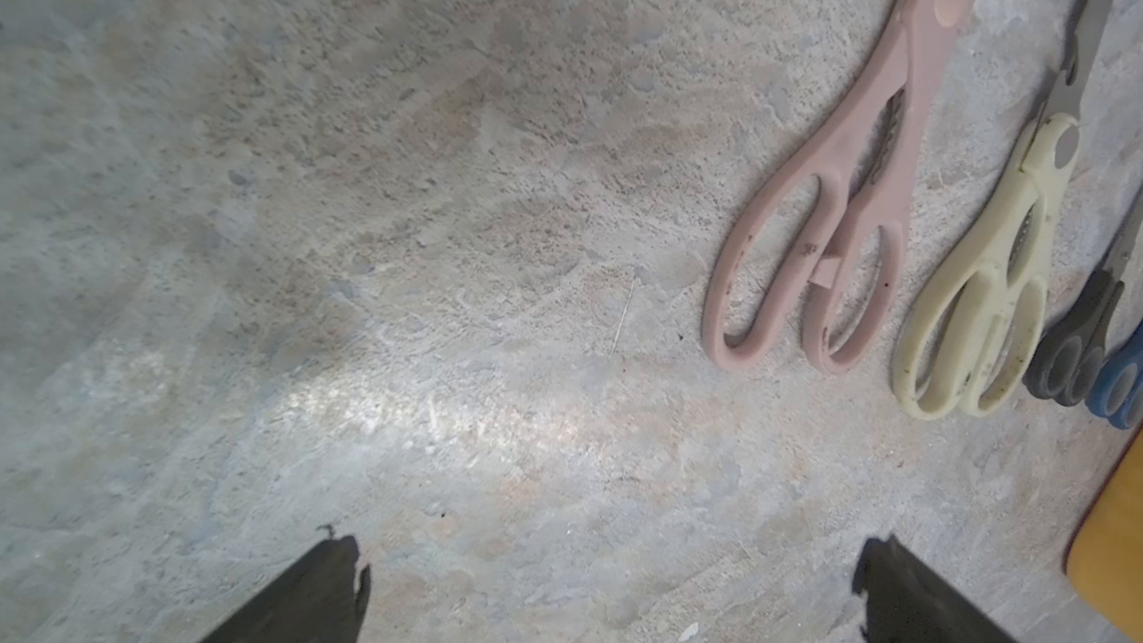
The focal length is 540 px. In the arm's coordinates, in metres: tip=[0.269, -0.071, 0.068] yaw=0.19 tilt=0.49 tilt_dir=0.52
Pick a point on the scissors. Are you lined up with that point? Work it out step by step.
Scissors: pixel (902, 73)
Spot straight below the gripper: (517, 392)
Gap right in the image ≈ 0.120 m
Gap up in the image ≈ 0.075 m
Image right, in the arm's axes = (cos(yaw), sin(yaw)) = (cos(0.19), sin(0.19)) = (0.982, 0.189)
Image up, in the arm's axes = (-sin(yaw), cos(yaw)) = (-0.189, 0.982)
Move = gap right · image right + gap up · image up = 0.120 · (0.982, 0.189) + 0.075 · (-0.189, 0.982) = (0.104, 0.096) m
Goal = tip + move = (0.269, -0.071) + (0.104, 0.096) = (0.373, 0.025) m
Distance to move = √(0.104² + 0.096²) = 0.142 m
Lined up (within 0.02 m)? 0.142 ≥ 0.02, so no
